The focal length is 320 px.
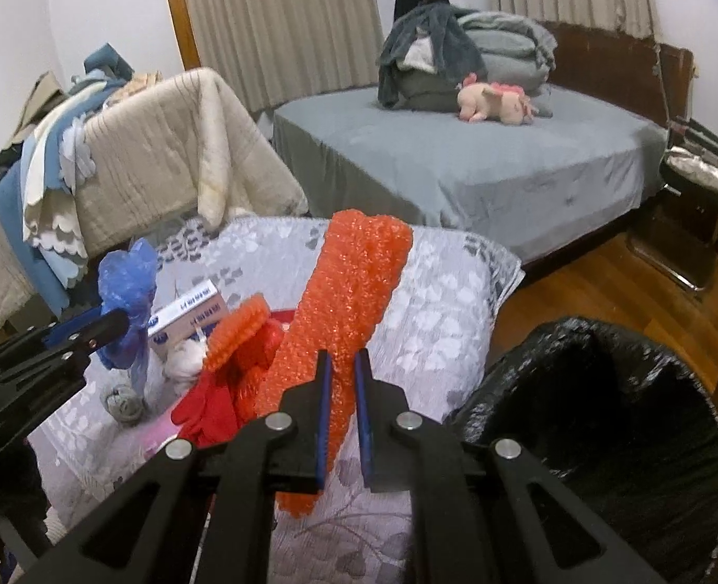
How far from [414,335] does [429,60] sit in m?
1.288

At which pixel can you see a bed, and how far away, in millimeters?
(471,159), 724 millimeters

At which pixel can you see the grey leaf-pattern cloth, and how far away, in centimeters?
[445, 305], 33.4 centimeters

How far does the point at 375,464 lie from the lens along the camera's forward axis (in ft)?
0.226

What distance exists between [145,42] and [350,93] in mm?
1652

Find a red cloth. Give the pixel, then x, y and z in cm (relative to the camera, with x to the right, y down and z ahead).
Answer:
[209, 404], at (-12.3, 9.5, 23.6)

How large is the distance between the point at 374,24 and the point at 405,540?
9.770 ft

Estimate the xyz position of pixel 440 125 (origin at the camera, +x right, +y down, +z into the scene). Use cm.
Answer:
(29.4, -58.0, 99.7)

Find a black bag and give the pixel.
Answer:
(602, 435)

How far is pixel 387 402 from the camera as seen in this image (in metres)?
0.091

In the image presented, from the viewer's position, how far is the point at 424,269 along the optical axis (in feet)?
1.265

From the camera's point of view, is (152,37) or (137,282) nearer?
(137,282)

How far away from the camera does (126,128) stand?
42.1 cm

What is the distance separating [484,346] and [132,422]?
39.3cm

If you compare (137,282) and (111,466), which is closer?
(137,282)

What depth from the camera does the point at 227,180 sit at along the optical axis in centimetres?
50.8

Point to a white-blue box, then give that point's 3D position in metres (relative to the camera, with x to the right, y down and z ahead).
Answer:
(189, 320), at (-0.187, 0.033, 0.318)

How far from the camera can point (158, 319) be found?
30.5cm

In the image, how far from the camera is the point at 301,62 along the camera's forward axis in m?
1.995

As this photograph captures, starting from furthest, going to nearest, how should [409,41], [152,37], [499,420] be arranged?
[152,37] → [409,41] → [499,420]

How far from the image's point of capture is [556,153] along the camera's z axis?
0.772m

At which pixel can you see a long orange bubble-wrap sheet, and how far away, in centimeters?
(340, 305), 14.1 centimeters

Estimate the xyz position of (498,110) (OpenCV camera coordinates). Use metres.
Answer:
(0.527, -0.664, 0.967)
